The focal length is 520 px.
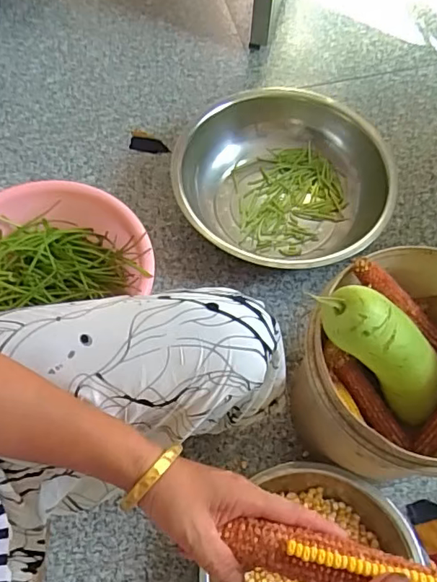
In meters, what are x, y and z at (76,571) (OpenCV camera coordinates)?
(-0.196, 0.389, 0.682)

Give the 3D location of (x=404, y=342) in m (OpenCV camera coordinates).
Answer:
(0.205, 0.061, 0.577)

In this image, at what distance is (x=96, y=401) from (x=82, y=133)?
0.821 meters

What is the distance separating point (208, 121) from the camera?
0.994m

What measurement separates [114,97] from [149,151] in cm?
16.8

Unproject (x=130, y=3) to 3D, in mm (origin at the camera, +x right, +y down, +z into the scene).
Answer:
(-212, -672, 1311)

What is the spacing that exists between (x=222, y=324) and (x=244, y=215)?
0.630 meters

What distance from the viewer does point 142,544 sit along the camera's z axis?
703 millimetres

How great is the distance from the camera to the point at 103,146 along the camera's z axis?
1060 mm

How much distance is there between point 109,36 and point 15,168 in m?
0.411

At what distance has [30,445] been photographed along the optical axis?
1.082 ft

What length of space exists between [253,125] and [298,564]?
824mm

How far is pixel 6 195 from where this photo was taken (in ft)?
2.803

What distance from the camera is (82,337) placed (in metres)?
0.374

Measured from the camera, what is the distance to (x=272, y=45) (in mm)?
1237

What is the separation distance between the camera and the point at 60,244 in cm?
88.0

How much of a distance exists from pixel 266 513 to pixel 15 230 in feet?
2.305

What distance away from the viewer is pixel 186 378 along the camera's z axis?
377 millimetres
